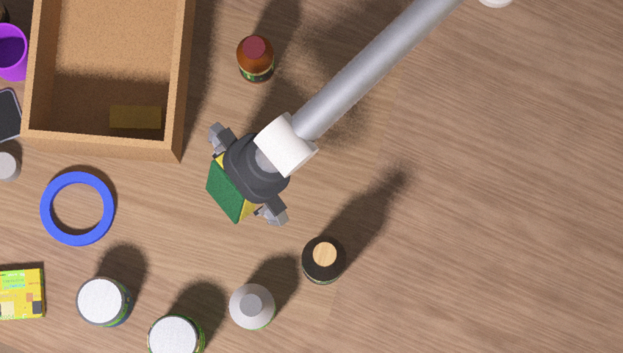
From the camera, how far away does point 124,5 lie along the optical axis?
2.468 m

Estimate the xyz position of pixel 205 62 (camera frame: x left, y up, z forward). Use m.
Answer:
(0.151, 0.161, 2.463)

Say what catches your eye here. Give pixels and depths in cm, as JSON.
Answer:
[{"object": "bottle", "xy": [256, 59], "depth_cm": 231.6}]

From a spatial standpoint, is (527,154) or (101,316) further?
(527,154)

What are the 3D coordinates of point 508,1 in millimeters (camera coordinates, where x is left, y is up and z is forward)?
(-277, 246, 2443)

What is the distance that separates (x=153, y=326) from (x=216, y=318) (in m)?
0.154

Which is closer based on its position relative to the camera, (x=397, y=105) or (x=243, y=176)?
(x=243, y=176)

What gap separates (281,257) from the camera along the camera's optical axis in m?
2.435

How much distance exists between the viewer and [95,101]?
2.454 meters

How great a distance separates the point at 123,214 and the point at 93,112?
5.91 inches

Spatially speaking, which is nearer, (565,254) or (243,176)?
(243,176)

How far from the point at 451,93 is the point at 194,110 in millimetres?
366

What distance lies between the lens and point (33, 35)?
2.294m

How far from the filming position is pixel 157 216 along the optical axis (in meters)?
2.440

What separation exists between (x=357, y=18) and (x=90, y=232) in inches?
19.10

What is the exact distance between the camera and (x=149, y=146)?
2279mm

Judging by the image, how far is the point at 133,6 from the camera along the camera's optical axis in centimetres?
246.8

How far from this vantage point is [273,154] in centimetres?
200.4
